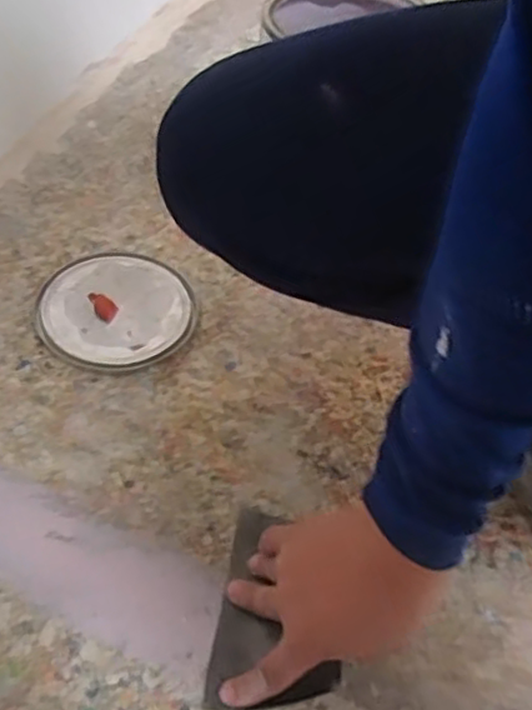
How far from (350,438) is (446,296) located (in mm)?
304

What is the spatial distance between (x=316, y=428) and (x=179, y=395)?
4.76 inches

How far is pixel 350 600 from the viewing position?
0.387 meters

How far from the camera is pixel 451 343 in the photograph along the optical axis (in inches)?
12.83

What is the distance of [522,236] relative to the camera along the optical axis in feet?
0.963

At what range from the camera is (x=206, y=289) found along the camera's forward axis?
0.701 m

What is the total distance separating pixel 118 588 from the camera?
1.620 ft

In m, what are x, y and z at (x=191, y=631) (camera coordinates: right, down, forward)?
(-0.054, 0.190, 0.483)

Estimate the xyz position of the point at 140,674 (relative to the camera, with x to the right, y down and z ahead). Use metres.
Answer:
(-0.085, 0.211, 0.459)

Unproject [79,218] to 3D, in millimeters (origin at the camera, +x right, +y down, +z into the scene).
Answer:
(-206, -149, 742)

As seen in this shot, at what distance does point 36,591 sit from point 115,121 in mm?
604

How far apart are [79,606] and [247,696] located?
0.129 meters

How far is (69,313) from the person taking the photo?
0.645 m

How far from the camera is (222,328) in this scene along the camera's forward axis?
67.3cm

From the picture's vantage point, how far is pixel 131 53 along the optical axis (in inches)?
38.22

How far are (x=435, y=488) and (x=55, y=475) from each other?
0.320 m

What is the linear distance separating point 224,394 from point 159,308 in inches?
4.37

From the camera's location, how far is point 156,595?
0.496 m
